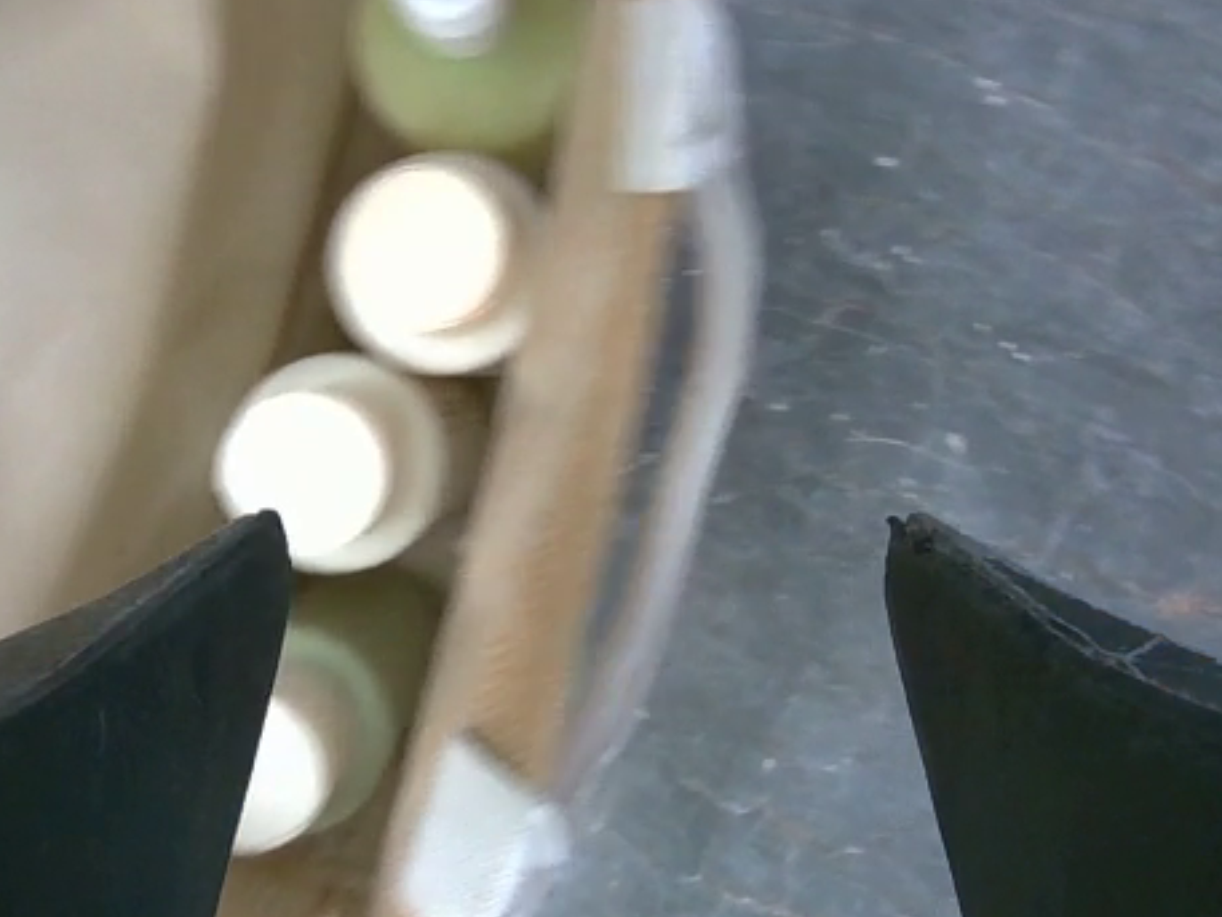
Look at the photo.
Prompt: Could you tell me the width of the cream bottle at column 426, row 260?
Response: 0.055 m

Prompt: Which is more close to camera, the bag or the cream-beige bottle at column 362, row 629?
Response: the bag

